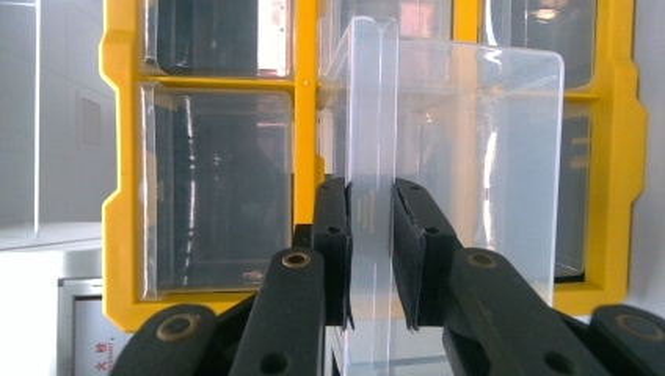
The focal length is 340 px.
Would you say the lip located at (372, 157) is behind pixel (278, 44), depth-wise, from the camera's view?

No.

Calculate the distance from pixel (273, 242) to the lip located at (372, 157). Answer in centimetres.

12.3 cm.

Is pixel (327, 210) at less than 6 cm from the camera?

No.

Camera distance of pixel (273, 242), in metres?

0.195 m.

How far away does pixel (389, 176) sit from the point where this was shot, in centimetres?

8.8 cm.

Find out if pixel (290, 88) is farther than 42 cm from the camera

No.

